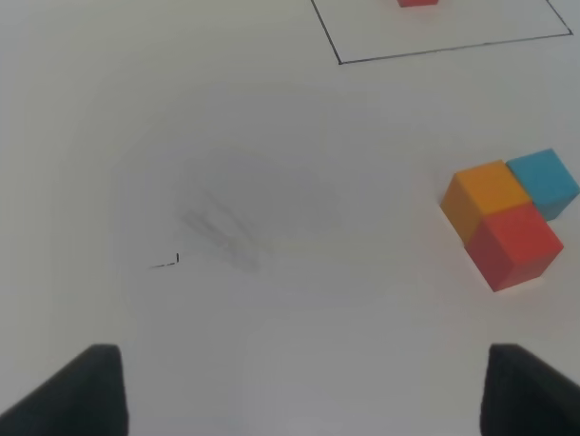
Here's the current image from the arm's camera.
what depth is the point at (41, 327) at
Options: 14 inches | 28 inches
14 inches
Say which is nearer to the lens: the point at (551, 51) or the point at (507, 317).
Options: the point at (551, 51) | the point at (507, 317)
the point at (507, 317)
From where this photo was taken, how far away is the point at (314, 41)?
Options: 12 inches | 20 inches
20 inches
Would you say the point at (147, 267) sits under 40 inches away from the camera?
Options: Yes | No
Yes
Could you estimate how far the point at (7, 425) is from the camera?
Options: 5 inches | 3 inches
3 inches
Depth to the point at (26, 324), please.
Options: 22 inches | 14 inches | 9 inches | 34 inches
14 inches
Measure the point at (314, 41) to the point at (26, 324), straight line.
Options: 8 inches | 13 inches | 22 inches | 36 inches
13 inches
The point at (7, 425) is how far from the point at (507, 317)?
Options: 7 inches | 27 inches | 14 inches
14 inches
